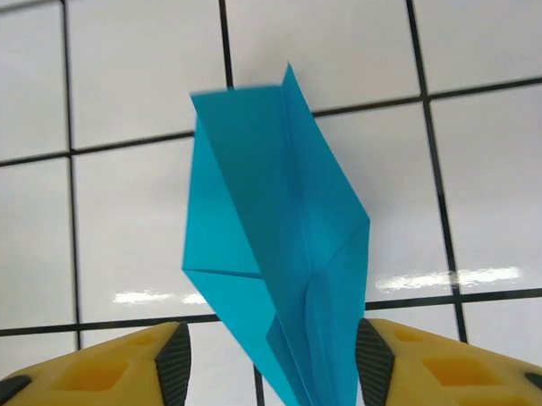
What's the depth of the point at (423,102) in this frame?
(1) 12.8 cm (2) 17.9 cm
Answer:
(2) 17.9 cm
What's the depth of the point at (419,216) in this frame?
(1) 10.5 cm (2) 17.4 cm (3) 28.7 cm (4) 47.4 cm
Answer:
(2) 17.4 cm
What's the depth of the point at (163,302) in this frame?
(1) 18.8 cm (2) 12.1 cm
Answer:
(1) 18.8 cm
